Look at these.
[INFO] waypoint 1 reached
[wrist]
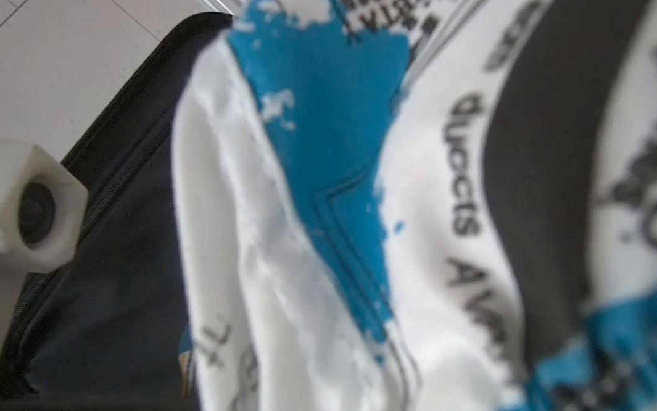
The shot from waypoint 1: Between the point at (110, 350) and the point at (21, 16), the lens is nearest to the point at (110, 350).
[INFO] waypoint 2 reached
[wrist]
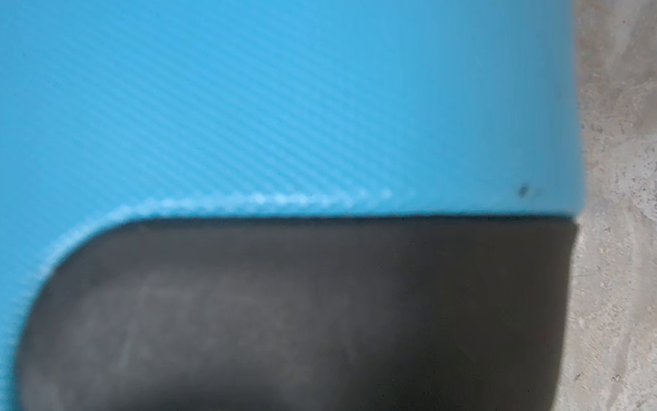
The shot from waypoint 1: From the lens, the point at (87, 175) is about thirty-six centimetres away.
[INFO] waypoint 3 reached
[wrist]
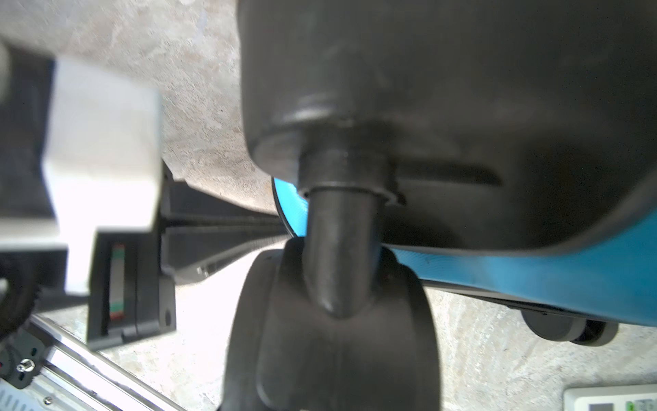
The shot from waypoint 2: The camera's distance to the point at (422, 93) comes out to five centimetres.
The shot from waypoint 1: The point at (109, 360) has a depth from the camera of thirty-seven centimetres.
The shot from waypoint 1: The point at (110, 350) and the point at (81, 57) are twenty-seven centimetres apart.
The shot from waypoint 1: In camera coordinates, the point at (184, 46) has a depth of thirty-eight centimetres.
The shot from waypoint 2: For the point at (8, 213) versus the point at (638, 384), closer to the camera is the point at (8, 213).
